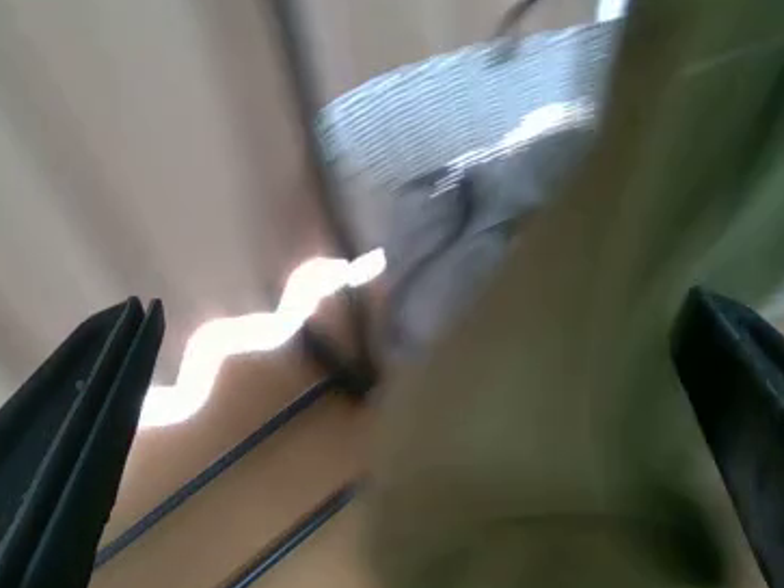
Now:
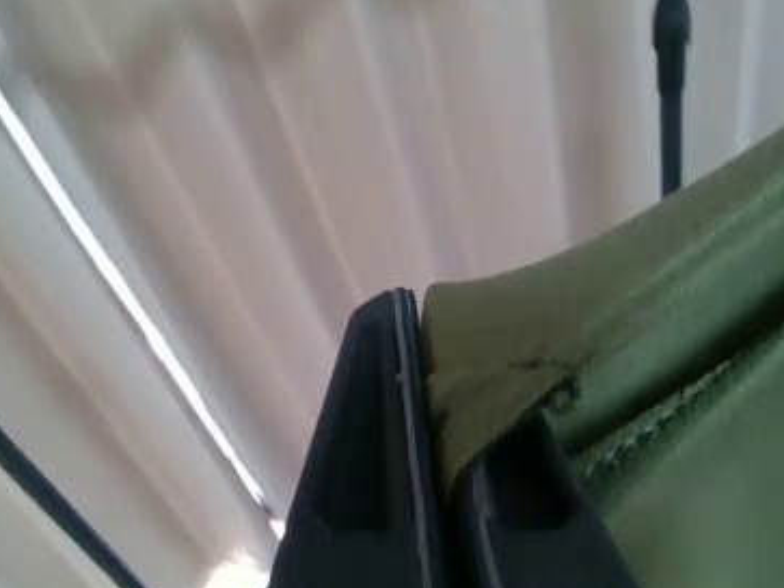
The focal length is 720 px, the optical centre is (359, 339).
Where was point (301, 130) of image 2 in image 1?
out of view
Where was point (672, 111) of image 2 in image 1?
out of view
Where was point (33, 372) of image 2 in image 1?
out of view
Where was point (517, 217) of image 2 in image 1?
[118, 82]
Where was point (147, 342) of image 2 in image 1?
out of view
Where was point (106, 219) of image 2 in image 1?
out of view
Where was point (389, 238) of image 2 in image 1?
out of view
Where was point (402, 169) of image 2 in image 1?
out of view
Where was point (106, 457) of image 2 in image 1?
out of view
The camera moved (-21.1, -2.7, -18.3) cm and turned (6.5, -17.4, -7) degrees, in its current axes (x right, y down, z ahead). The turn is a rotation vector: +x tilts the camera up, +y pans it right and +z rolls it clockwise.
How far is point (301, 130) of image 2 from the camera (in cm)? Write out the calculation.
Match in image 1: out of view, so can't triangulate
Depth by eye ≈ 86.9 cm
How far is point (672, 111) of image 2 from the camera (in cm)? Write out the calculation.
Match in image 1: out of view, so can't triangulate
Depth by eye ≈ 71.1 cm
